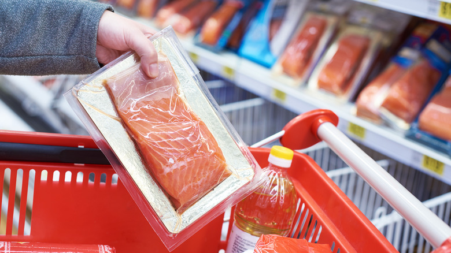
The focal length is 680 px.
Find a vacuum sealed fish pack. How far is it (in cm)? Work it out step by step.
Pixel: (167, 140)
Edge pixels: (113, 62), (217, 214)
Size in the image = √((217 - 113)² + (214 - 62)²) = 184 px
True size ≈ 25.7 cm
Depth = focal length × true size / size in the image = 680 × 25.7 / 184 = 95.0 cm
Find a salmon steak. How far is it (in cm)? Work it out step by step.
Pixel: (167, 133)
Edge pixels: (129, 69), (204, 193)
Size in the image = √((204 - 129)² + (193 - 69)²) = 145 px
True size ≈ 20.2 cm
Depth = focal length × true size / size in the image = 680 × 20.2 / 145 = 94.7 cm
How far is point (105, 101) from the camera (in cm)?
94.4
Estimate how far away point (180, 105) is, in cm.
95.2
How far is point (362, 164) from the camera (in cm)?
91.2
